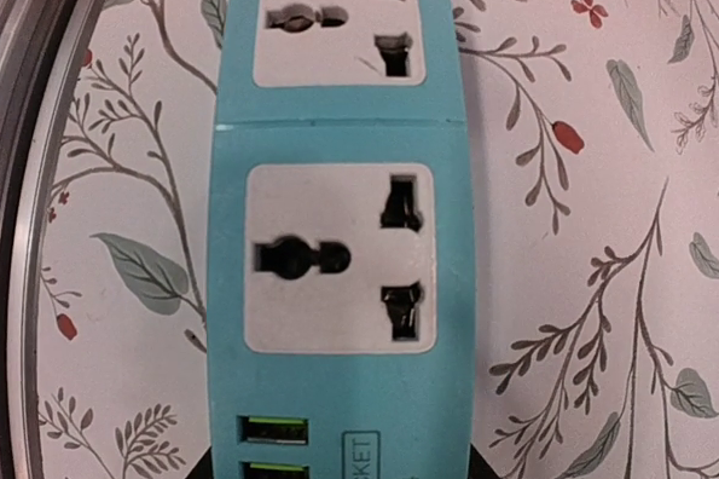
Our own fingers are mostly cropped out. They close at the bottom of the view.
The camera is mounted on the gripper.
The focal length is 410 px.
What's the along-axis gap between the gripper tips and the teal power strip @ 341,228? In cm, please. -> Approximately 0.6 centimetres.
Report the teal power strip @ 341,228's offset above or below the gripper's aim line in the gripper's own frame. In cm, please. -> Up: 5.8 centimetres.
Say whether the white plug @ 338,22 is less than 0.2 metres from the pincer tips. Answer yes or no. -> yes
